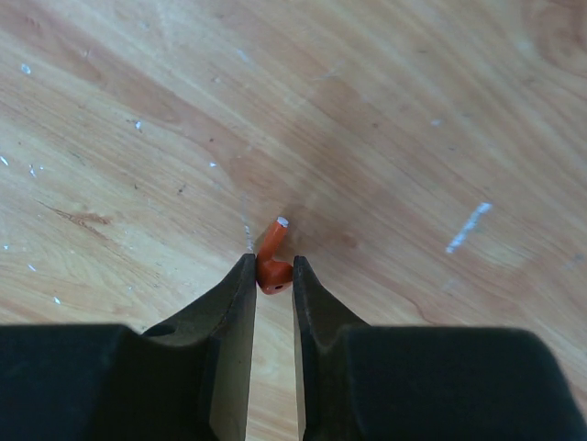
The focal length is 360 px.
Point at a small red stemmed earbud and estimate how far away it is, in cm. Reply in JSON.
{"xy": [269, 259], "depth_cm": 14.9}
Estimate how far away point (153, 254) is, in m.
0.16
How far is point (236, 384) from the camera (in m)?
0.08
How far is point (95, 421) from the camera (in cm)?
3.0
